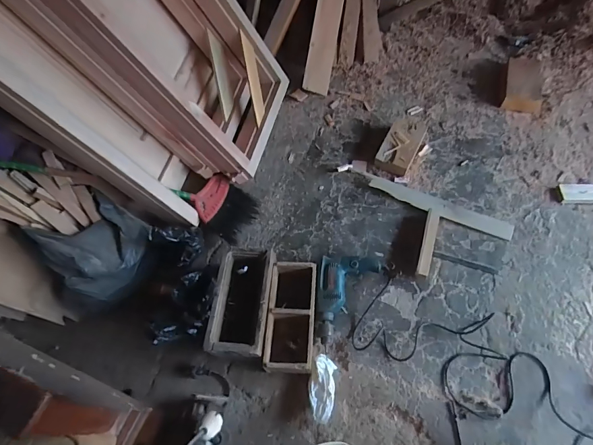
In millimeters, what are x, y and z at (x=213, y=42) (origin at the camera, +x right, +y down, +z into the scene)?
(-301, -649, 1402)

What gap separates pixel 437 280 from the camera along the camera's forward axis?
1.192m

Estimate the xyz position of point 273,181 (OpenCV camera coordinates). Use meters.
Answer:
(-0.083, -0.146, 1.385)

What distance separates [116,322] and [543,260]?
4.317 feet

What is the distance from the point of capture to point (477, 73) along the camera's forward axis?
164.1cm

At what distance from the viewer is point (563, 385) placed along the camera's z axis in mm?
1033

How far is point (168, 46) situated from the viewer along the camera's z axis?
1419mm

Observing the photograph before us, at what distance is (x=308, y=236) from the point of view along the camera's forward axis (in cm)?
128.7

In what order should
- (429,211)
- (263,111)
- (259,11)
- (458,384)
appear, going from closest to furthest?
(458,384) < (429,211) < (263,111) < (259,11)

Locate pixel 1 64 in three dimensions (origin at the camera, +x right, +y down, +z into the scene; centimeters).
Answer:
(-78.7, -42.1, 103.3)

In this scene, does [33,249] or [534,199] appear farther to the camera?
[534,199]

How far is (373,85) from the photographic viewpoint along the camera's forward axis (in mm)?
1579

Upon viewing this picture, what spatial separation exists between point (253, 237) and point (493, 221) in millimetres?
790

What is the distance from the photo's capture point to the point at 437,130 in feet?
4.759

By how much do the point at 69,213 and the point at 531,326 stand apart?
1367mm

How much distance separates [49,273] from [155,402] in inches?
18.47

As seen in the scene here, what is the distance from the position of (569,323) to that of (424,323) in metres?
0.406

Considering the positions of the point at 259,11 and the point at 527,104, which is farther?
the point at 259,11

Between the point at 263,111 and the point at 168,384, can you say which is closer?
the point at 168,384

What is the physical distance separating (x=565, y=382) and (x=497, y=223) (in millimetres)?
486

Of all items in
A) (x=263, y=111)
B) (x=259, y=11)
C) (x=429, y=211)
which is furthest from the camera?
(x=259, y=11)

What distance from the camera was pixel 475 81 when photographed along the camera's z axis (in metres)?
1.621

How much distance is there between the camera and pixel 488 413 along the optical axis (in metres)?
1.011
